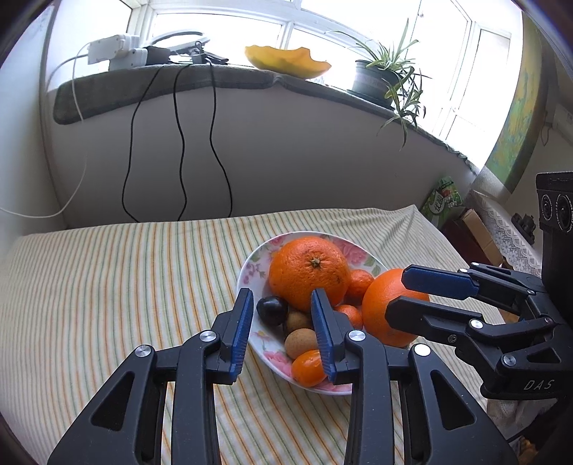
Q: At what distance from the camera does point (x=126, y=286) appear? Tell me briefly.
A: Roughly 17.6 cm.
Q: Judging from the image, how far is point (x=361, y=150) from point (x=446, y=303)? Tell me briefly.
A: Around 40.2 cm, point to point.
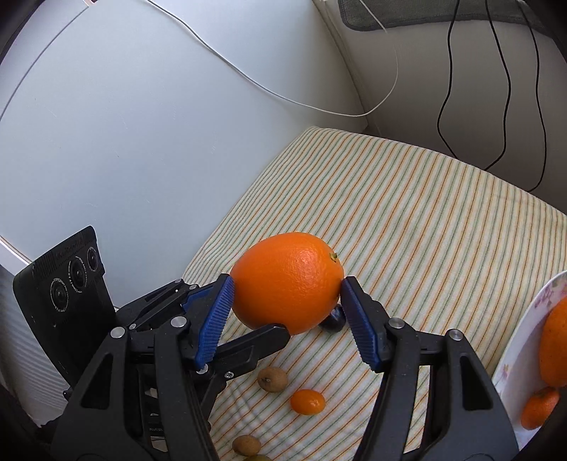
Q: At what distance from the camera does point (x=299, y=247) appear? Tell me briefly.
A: Roughly 11.3 cm.
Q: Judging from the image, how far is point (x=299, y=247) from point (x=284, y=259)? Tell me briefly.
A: Around 1.0 cm, point to point.
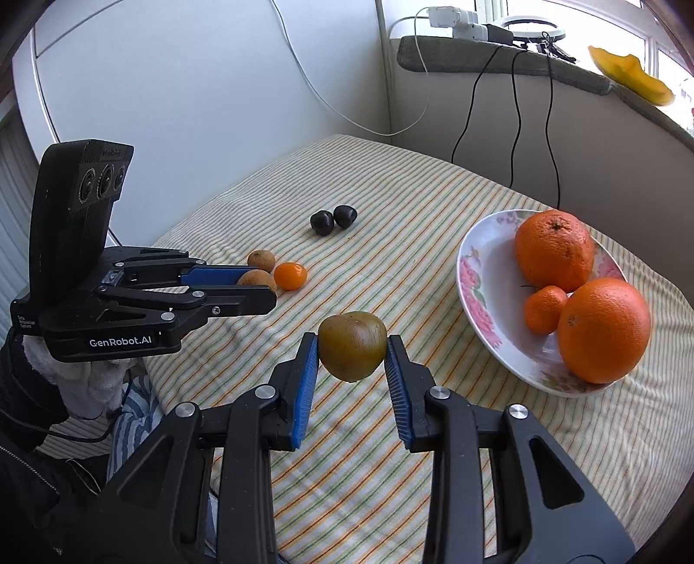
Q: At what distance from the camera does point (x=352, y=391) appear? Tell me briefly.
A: Roughly 16.6 cm.
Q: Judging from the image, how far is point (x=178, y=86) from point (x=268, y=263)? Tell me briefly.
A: Around 30.9 cm, point to point.
